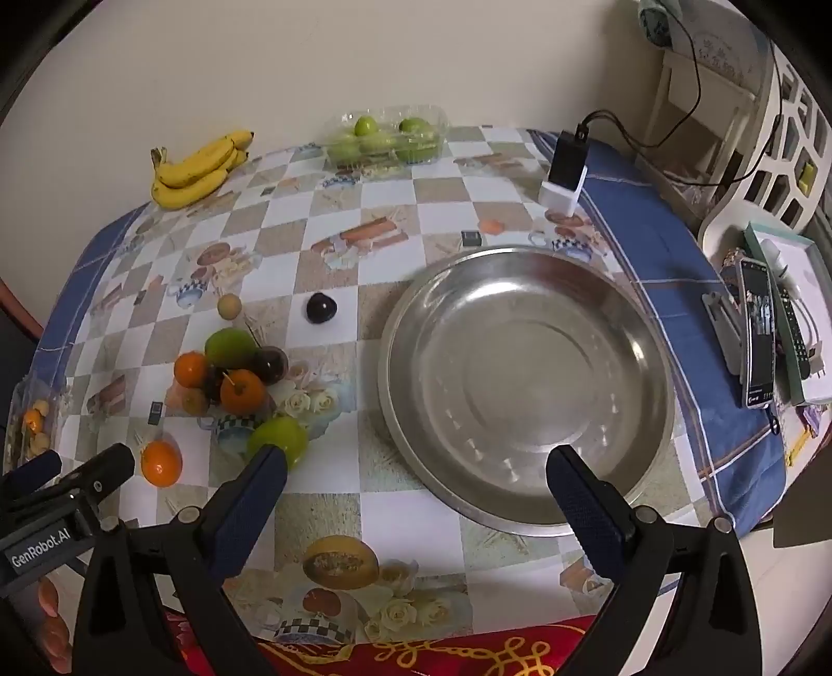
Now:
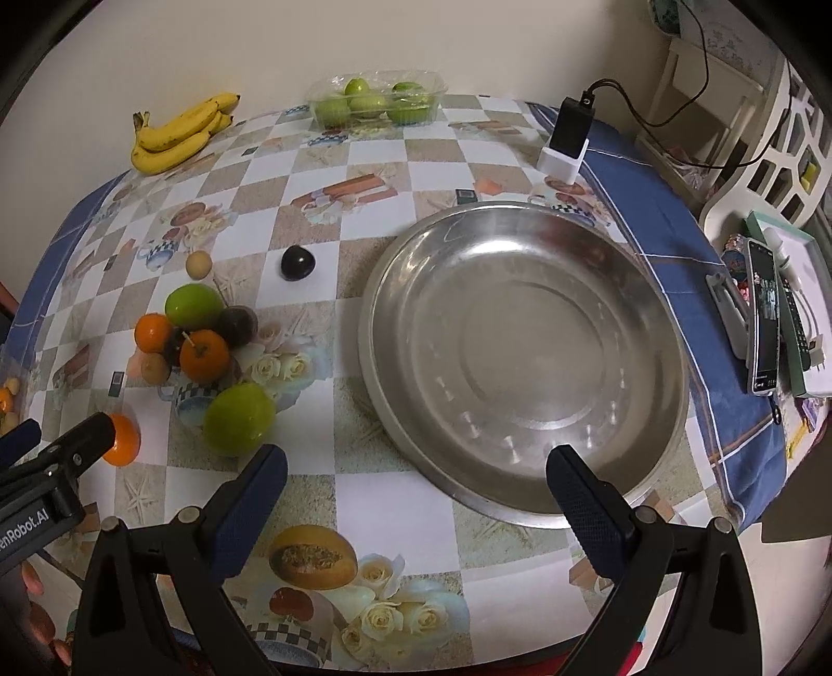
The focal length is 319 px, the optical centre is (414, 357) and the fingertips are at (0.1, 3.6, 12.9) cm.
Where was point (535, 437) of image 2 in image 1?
[531, 458]
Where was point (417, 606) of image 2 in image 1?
[428, 602]
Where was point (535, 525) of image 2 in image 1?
[531, 534]
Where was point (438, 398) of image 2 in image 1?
[447, 427]
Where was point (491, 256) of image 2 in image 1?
[494, 296]
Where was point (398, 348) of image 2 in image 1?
[411, 384]
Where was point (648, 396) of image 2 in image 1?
[636, 418]
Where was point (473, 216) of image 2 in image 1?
[476, 261]
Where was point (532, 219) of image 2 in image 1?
[530, 260]
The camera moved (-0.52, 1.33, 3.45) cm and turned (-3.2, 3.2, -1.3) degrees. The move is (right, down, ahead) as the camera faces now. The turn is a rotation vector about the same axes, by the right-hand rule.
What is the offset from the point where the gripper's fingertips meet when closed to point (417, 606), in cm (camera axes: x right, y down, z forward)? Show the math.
Match in image 1: (428, 602)
Lens distortion: too large to triangulate
Depth by eye ≈ 13.6 cm
Right of the camera ≈ 0.2 cm
Down from the camera ≈ 13.6 cm
From the fingertips = (right, down, depth) − fingertips = (0.2, 13.6, 13.6) − (0.1, 3.6, 12.9) = (0.1, 10.0, 0.7) cm
Would closing now pinch that exact spot? no
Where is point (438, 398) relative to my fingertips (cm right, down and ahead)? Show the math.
Match in image 1: (447, 427)
Lens distortion: small
Without the rotation = (447, 427) rotated by (3.2, -3.2, 1.3) degrees = (427, 409)
Parallax in x = 427 − 438 = -11 px
Pixels from centre = 427 − 414 = 13 px
Depth = (focal length × move right − pixels from centre × move ahead) ÷ parallax = (319 × (-0.52) − 13 × 3.45) ÷ (-11) = (-165.88 − 44.85) ÷ (-11) = -210.73 ÷ (-11) = 19.2 cm
Right of the camera = (x − centre x) × depth ÷ focal length = (438 − 414) × 19.2 ÷ 319 = 1.4 cm
Down from the camera = (y − centre y) × depth ÷ focal length = (398 − 357) × 19.2 ÷ 319 = 2.5 cm
From the fingertips = (right, down, depth) − fingertips = (1.4, 2.5, 19.2) − (0.1, 3.6, 12.9) = (1.3, -1.1, 6.3) cm
Would closing now pinch that exact spot? no
